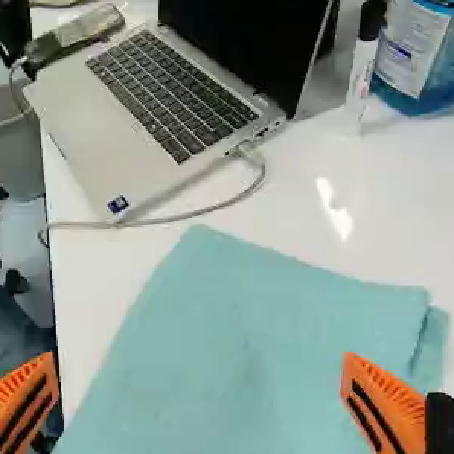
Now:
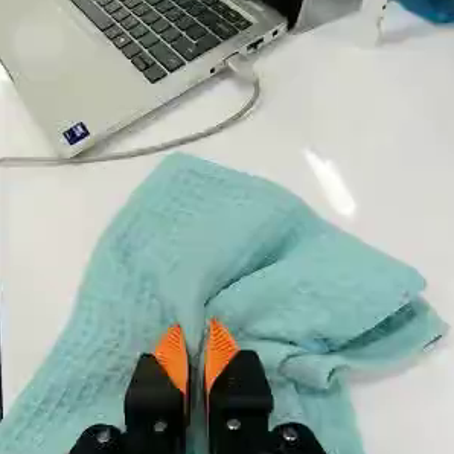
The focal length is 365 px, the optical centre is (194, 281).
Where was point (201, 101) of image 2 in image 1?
[218, 178]
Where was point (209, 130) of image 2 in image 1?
[224, 202]
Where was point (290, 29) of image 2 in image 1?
[289, 119]
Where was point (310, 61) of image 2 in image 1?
[306, 147]
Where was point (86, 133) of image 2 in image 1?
[126, 204]
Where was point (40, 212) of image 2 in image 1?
[89, 269]
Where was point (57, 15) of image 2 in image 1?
[98, 102]
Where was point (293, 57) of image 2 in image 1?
[292, 142]
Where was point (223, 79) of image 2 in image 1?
[235, 161]
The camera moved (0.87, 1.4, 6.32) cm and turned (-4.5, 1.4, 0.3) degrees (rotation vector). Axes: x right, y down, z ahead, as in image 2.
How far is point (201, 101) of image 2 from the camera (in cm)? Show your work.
Match in image 1: (218, 178)
Lens distortion: small
Corrected for the turn = (218, 178) rotated by (4.5, -1.4, -0.3) degrees = (209, 146)
Shift in y = 146 - 101 = 45 px
Pixels from centre = 146 - 281 = -135 px
Depth = (focal length × move down - pixels from centre × move ahead) / shift = (365 × 1.4 - (-135) × 6.32) / 45 = (511 - (-853.2)) / 45 = 1364.2 / 45 = 30.3 cm
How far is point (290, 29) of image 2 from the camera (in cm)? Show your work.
Match in image 1: (289, 119)
Lens distortion: small
Corrected for the turn = (289, 119) rotated by (4.5, -1.4, -0.3) degrees = (282, 84)
Shift in y = 84 - 29 = 55 px
Pixels from centre = 84 - 281 = -197 px
Depth = (focal length × move down - pixels from centre × move ahead) / shift = (365 × 1.4 - (-197) × 6.32) / 55 = (511 - (-1245.04)) / 55 = 1756.04 / 55 = 31.9 cm
